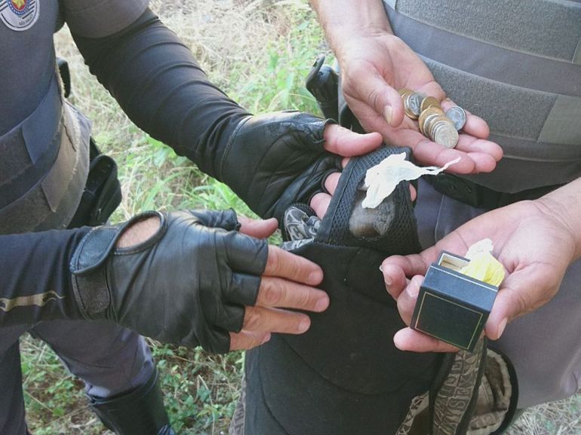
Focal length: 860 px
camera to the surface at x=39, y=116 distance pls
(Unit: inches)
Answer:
Close to 28.7 in.
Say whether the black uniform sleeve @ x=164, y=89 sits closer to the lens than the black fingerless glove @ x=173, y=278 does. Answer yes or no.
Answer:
No.
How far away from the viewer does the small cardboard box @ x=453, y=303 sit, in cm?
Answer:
Roughly 58.8 cm from the viewpoint.
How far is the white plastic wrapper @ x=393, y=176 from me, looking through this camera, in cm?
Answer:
65.0 cm from the camera.
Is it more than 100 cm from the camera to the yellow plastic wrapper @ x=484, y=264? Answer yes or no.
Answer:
No.
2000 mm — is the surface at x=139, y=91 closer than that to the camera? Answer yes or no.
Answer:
Yes.
